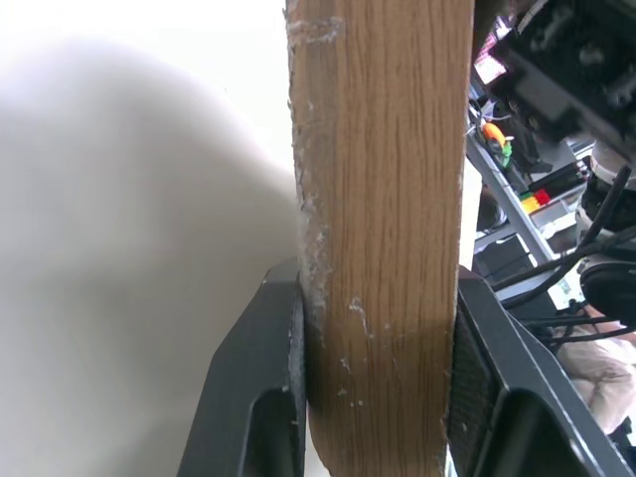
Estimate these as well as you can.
The depth of the point at (418, 174) is 2.4 inches.
In the real scene, the point at (354, 354) and the point at (418, 174) are separated by 1.2 inches, point to point.
The distance between the lens and the point at (448, 279) is 2.5 inches.
